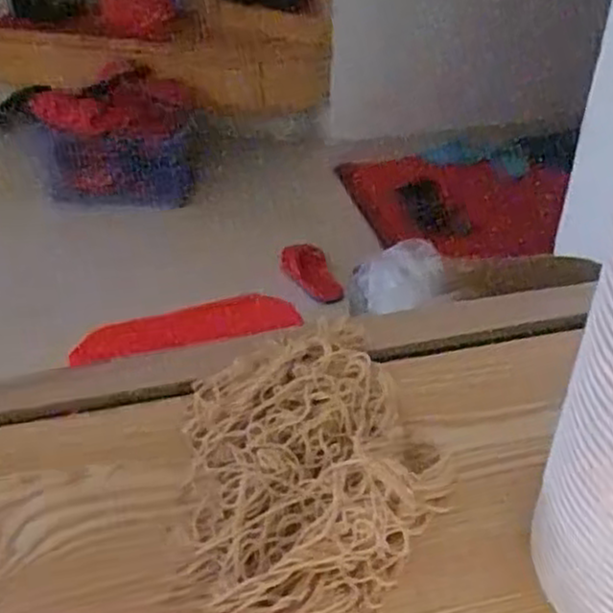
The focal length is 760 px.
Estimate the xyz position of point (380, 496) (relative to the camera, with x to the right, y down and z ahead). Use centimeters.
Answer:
(4.5, 11.5, 45.8)

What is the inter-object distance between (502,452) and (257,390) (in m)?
0.185

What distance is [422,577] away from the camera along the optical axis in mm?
472

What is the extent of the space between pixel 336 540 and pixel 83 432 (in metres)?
0.230

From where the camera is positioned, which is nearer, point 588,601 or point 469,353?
point 588,601

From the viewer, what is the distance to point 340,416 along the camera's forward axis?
0.519 m

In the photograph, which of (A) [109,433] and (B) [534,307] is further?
(B) [534,307]

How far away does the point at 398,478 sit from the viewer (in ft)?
1.508

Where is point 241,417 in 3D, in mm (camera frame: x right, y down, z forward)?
(-46, 78, 534)

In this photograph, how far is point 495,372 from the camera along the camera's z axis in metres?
0.618

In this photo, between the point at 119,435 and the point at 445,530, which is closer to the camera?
the point at 445,530

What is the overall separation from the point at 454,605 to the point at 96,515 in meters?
0.246

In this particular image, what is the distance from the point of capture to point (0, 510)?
530mm

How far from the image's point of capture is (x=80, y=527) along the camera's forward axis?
1.716 ft

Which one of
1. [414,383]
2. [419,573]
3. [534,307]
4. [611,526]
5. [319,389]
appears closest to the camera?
[611,526]

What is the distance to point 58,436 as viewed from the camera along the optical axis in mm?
576

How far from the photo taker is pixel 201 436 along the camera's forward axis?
53.8cm

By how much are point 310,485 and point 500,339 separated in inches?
10.60

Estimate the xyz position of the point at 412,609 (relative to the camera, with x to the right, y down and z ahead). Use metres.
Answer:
(0.064, 0.181, 0.456)

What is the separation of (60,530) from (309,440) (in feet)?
0.592

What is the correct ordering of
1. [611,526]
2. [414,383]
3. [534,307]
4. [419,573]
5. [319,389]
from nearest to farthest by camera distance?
[611,526] → [419,573] → [319,389] → [414,383] → [534,307]

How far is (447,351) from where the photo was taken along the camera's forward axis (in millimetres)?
648

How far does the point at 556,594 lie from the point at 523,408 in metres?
0.173
